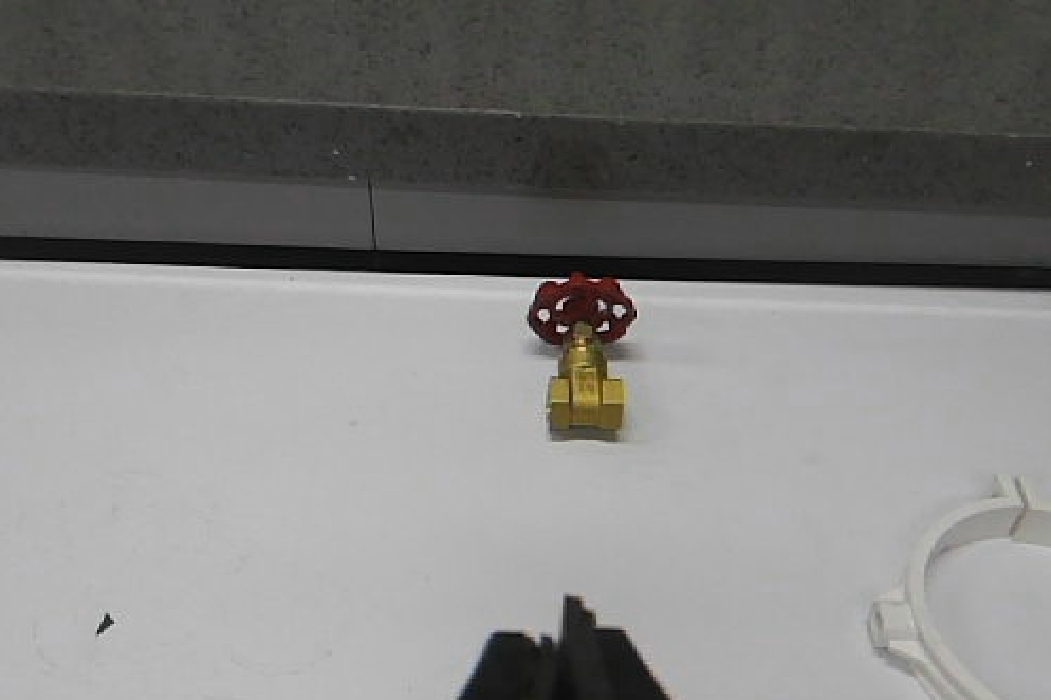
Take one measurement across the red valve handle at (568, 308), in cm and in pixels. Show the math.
True size ~ 5.0 cm
Edges: (529, 310), (632, 306)
Apparent size = sqrt((632 - 529)**2 + (310 - 306)**2) = 103 px
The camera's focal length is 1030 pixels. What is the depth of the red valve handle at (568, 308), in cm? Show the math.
Depth = focal length * true size / apparent size = 1030 * 5.0 / 103 = 50.0 cm
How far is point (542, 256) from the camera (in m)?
0.568
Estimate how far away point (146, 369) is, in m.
0.495
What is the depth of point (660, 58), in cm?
53.6
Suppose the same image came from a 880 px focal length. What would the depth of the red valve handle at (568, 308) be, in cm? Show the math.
Depth = focal length * true size / apparent size = 880 * 5.0 / 103 = 42.7 cm
